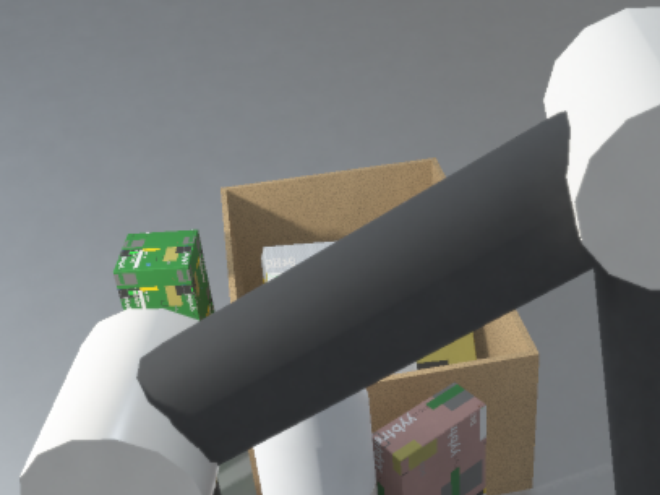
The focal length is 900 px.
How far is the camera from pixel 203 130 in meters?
1.605

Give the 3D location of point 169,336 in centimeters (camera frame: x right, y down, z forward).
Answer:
(-7.7, 4.3, 43.9)

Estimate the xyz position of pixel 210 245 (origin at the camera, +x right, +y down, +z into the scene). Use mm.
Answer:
(-169, -2, 1285)

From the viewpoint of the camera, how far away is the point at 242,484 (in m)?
0.905

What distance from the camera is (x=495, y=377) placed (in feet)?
2.547

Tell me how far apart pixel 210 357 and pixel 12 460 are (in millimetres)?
662

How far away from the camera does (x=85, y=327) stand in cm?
115.1

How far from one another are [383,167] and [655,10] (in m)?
0.715

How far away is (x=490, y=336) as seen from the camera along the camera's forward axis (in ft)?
3.001

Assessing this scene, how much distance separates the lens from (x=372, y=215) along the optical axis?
3.644 ft

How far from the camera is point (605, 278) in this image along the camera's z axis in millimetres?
376

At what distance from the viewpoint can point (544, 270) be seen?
1.152 feet

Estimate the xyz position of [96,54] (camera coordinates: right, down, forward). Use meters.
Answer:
(-0.499, -0.413, 1.969)

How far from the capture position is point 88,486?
1.299 ft
